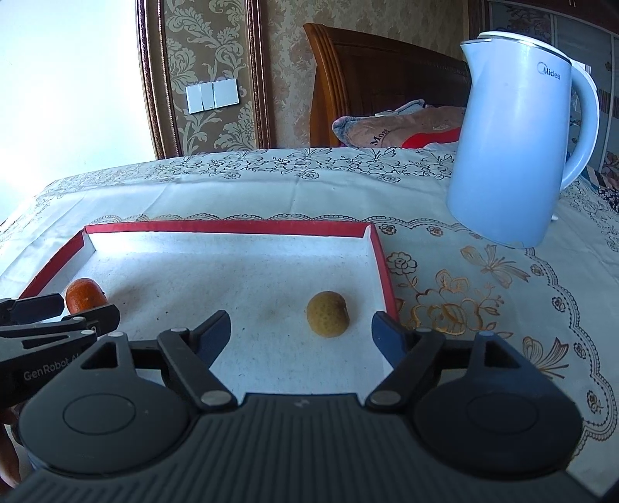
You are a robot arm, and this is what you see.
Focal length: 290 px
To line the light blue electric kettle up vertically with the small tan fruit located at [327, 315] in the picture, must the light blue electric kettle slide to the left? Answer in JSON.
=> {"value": "yes"}
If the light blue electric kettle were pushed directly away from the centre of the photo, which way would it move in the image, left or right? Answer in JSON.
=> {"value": "right"}
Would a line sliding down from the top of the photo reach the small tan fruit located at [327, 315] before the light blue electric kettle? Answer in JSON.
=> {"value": "no"}
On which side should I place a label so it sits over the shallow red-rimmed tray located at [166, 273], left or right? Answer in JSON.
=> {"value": "left"}
